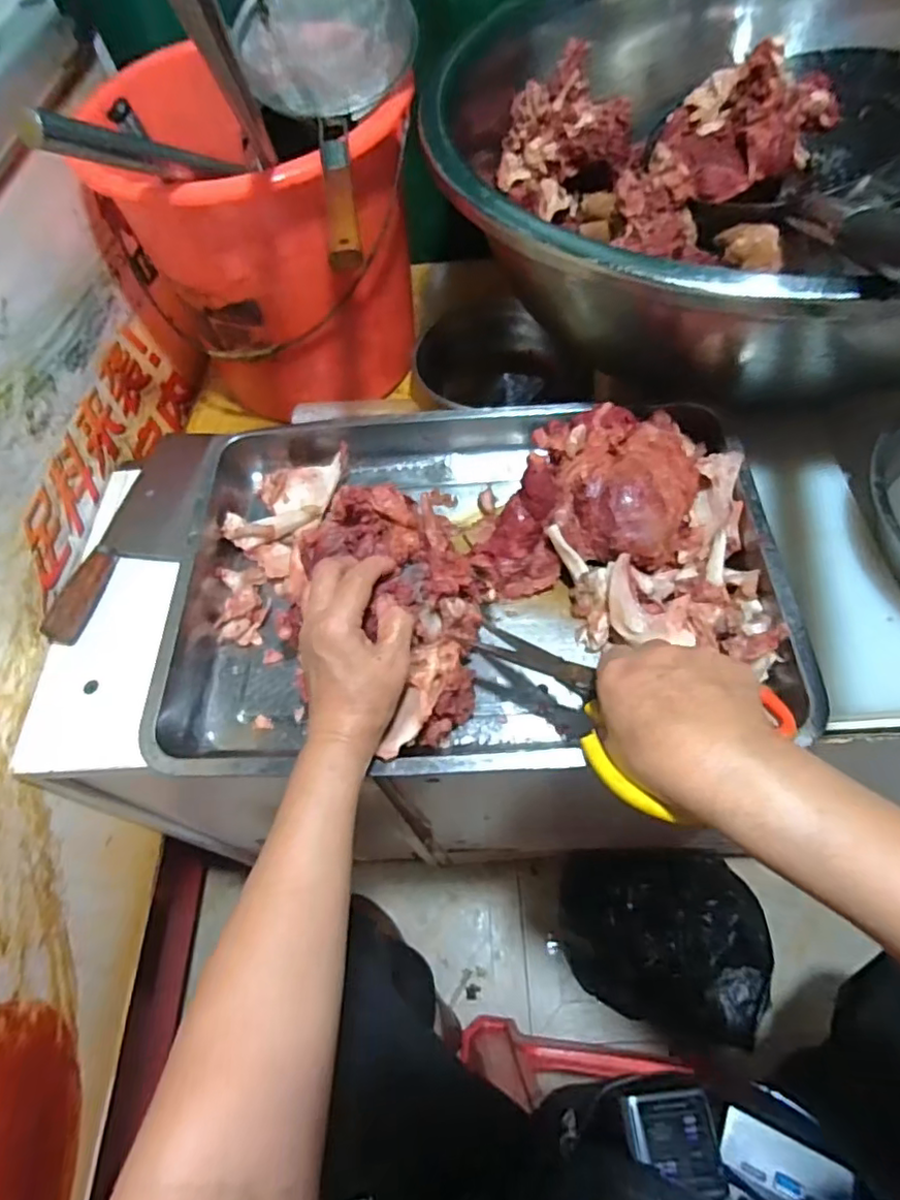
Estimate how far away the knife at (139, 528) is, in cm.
62.8
